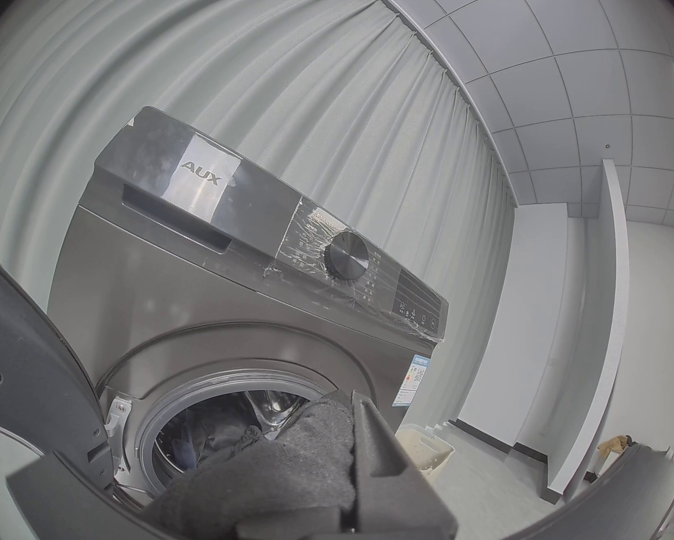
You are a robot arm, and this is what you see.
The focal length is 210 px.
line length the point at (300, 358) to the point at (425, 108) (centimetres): 165
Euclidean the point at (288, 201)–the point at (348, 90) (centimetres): 103
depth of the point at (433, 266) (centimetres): 125
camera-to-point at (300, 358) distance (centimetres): 26
